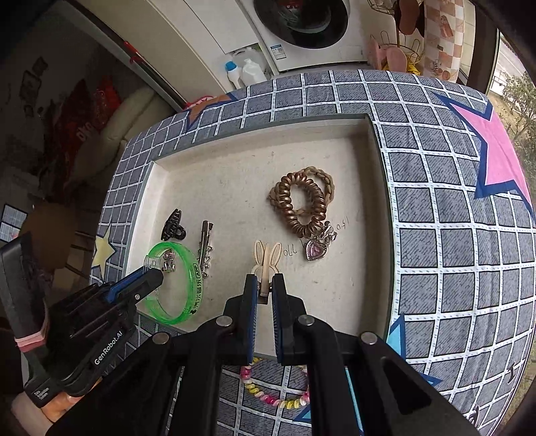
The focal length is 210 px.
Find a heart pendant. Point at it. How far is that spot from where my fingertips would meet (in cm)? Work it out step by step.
Where the fingertips would meet: at (264, 285), depth ≈ 12.9 cm
Heart pendant: at (315, 249), depth ≈ 16.5 cm
Forward = object depth − fingertip depth = 16.5 − 12.9 = 3.6 cm
Right of the fingertips ≈ 4.2 cm
Down from the fingertips ≈ -2.0 cm
Straight-line distance = √(forward² + right² + down²) = √(3.6² + 4.2² + (-2.0)²) = 5.9 cm
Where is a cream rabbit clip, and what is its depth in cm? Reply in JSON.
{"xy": [267, 256], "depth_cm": 13.8}
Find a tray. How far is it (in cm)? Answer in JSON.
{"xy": [222, 180], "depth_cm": 23.2}
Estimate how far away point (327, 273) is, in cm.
16.0
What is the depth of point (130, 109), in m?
0.810
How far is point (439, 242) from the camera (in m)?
0.128
